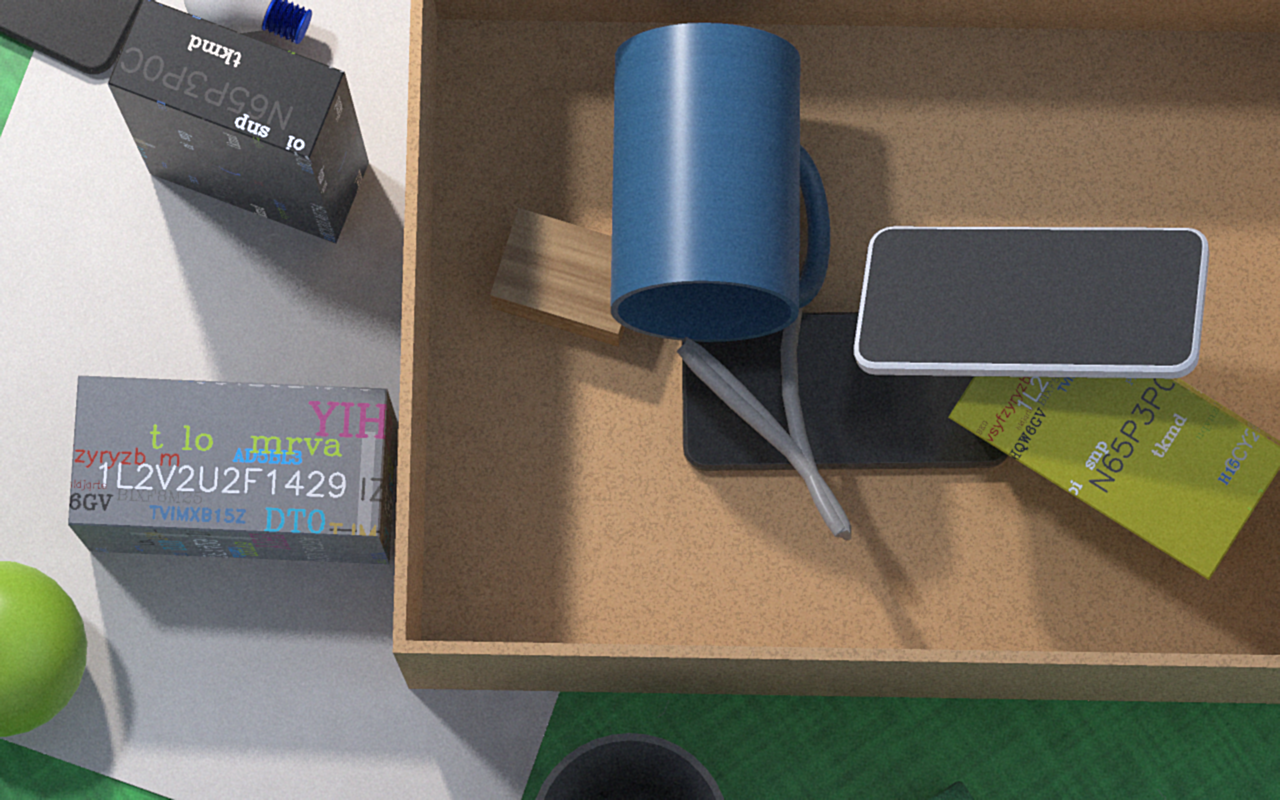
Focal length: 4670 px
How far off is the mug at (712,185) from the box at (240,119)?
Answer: approximately 0.20 meters
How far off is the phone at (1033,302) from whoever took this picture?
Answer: approximately 1.91 meters
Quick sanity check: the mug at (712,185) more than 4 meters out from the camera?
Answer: no
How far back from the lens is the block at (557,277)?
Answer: approximately 2.00 meters
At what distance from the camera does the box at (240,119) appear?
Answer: approximately 1.88 meters
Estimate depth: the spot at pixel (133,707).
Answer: approximately 2.00 meters
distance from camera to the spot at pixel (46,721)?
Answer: approximately 1.97 meters
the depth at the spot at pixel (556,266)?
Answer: approximately 2.00 meters
